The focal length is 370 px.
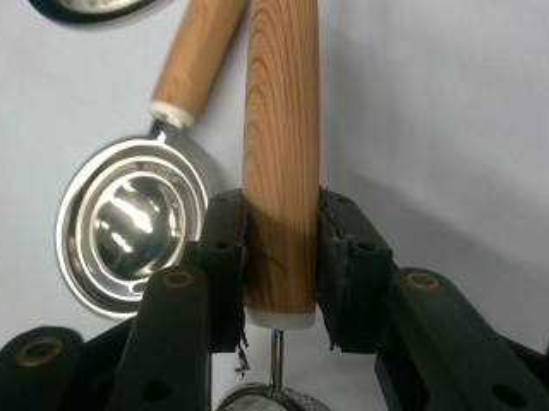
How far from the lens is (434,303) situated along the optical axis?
67 mm

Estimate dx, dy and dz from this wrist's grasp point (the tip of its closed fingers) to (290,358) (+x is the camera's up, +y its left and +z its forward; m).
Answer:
(-0.049, -0.007, 0.021)

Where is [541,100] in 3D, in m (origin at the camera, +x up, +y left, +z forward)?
(0.034, -0.085, 0.126)

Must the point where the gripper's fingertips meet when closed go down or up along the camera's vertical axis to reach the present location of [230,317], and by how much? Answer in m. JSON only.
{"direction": "down", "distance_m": 0.017}

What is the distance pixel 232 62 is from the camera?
155 millimetres

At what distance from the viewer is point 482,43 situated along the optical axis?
0.133 metres

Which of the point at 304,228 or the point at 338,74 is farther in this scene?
the point at 338,74

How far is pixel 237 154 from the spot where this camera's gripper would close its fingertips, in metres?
0.048

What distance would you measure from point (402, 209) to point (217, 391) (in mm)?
91

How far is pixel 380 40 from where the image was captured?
14.2 centimetres

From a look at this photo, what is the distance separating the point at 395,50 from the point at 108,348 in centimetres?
13.4

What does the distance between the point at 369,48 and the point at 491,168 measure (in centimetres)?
6.0

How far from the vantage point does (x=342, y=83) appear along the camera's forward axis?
0.143 m

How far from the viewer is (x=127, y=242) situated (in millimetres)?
143

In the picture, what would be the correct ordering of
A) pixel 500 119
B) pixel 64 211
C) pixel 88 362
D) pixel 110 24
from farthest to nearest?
pixel 110 24, pixel 64 211, pixel 500 119, pixel 88 362

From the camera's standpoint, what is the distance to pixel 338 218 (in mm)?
89

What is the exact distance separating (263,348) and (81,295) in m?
0.076

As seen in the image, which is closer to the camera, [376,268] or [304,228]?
[376,268]

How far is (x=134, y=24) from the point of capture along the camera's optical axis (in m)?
0.171

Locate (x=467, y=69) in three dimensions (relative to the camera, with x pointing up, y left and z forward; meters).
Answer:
(0.047, -0.065, 0.133)

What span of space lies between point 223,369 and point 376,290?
77 mm

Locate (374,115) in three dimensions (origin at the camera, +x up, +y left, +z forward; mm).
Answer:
(33, -36, 138)

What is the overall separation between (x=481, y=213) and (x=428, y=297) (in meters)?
0.071

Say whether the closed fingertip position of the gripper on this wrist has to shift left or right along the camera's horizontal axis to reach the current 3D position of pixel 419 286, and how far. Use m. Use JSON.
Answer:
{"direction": "right", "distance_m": 0.028}

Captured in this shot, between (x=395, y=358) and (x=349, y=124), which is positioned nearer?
(x=395, y=358)

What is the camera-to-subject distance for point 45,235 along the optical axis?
0.168 m

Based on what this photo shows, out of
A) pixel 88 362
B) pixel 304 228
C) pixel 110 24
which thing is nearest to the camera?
pixel 88 362
